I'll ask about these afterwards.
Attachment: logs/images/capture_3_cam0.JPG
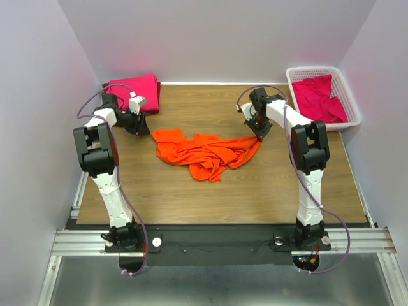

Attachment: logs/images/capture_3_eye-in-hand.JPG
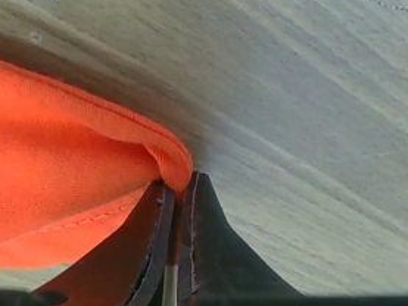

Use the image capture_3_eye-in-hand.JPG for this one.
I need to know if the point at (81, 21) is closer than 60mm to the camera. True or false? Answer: false
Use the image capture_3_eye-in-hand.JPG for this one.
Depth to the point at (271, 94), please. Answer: approximately 142mm
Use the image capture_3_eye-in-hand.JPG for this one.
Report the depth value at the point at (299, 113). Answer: approximately 147mm
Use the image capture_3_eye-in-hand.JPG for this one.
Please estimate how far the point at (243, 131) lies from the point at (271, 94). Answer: approximately 13mm
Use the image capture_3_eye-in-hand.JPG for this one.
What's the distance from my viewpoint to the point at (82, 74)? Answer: approximately 133mm
